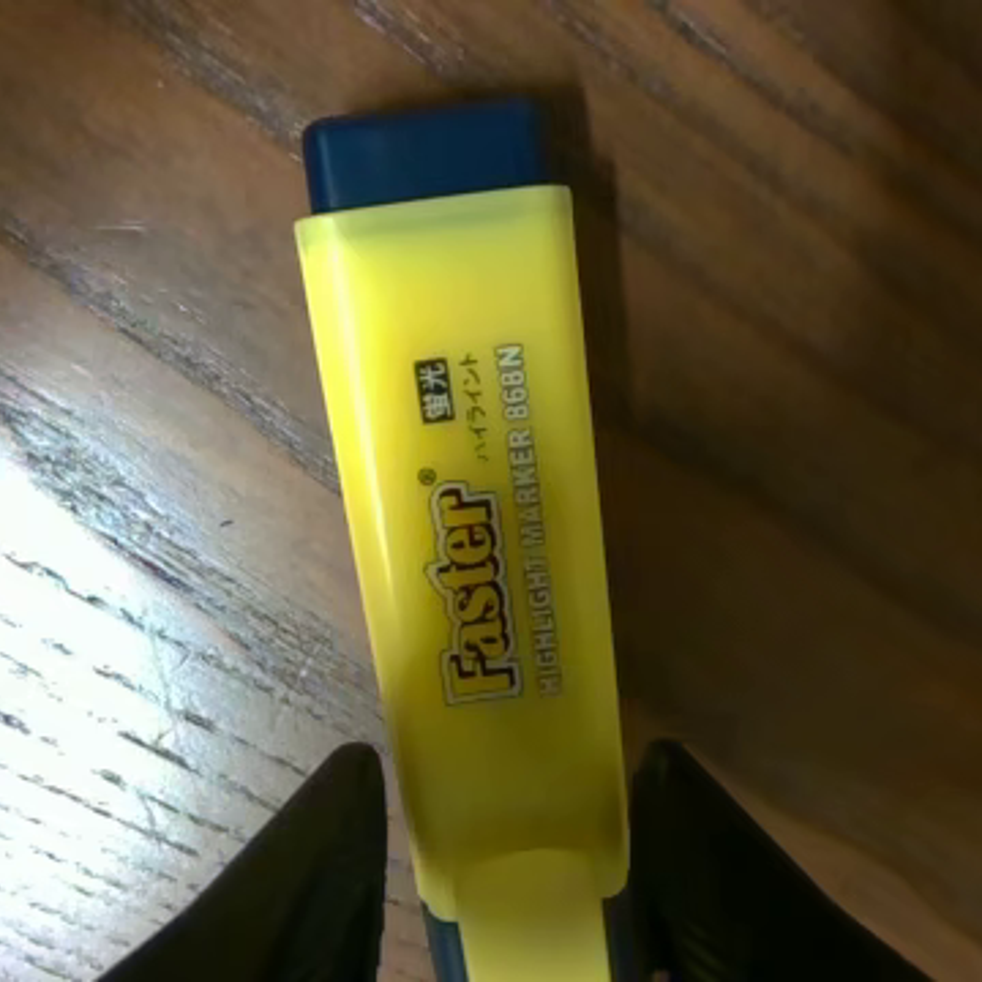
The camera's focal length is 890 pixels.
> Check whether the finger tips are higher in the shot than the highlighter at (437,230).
No
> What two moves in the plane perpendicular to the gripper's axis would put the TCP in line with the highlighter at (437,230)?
0.005 meters to the left; 0.060 meters up
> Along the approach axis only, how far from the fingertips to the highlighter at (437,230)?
Roughly 0.006 meters
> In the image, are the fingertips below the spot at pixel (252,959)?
No
